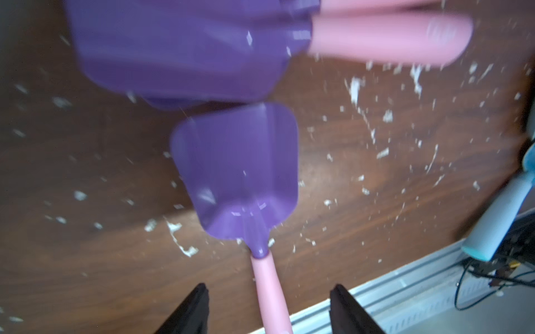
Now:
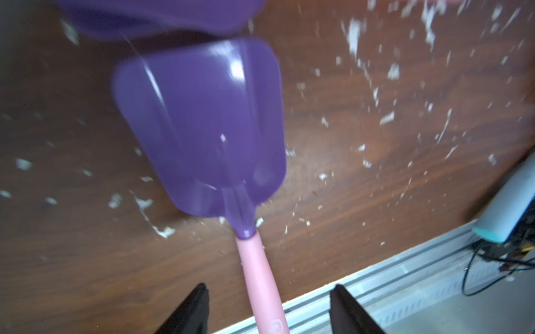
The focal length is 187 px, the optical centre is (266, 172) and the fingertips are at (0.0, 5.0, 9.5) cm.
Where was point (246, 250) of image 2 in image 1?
[260, 268]
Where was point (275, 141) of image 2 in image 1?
[289, 175]
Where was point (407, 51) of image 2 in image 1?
[399, 100]
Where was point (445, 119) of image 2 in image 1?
[433, 153]
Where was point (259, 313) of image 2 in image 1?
[269, 325]
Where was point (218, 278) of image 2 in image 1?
[232, 293]
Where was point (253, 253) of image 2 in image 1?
[266, 270]
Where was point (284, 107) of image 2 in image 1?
[298, 149]
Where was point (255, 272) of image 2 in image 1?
[267, 286]
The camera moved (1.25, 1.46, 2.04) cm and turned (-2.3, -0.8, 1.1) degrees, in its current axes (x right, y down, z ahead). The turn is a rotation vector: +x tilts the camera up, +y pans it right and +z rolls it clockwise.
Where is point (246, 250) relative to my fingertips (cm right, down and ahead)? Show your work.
In image 1: (260, 268)
Lens distortion: small
With the camera's turn undone = (260, 268) rotated by (2.3, 0.8, -1.1) degrees = (264, 259)
Disparity in x = 264 − 246 = 18 px
Pixels from centre = 264 − 266 = -2 px
Depth = (focal length × move right − pixels from centre × move ahead) ÷ disparity = (187 × 1.25 − (-2) × 2.04) ÷ 18 = (233.75 − (-4.08)) ÷ 18 = 237.83 ÷ 18 = 13.2 cm
Right of the camera ≈ -1.4 cm
Down from the camera ≈ 5.2 cm
From the fingertips = (right, down, depth) − fingertips = (-1.4, 5.2, 13.2) − (0.0, 5.0, 9.5) = (-1.4, 0.2, 3.7) cm
Between the fingers? no
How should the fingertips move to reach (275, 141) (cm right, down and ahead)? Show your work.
In image 1: (289, 175)
Lens distortion: small, but non-square pixels can throw off triangulation
Depth by eye ≈ 12.6 cm
Right of the camera = (x − centre x) × depth ÷ focal length = (275 − 266) × 12.6 ÷ 187 = 0.6 cm
Down from the camera = (y − centre y) × depth ÷ focal length = (141 − 172) × 12.6 ÷ 187 = -2.1 cm
From the fingertips = (right, down, depth) − fingertips = (0.6, -2.1, 12.6) − (0.0, 5.0, 9.5) = (0.6, -7.1, 3.1) cm
Between the fingers? no
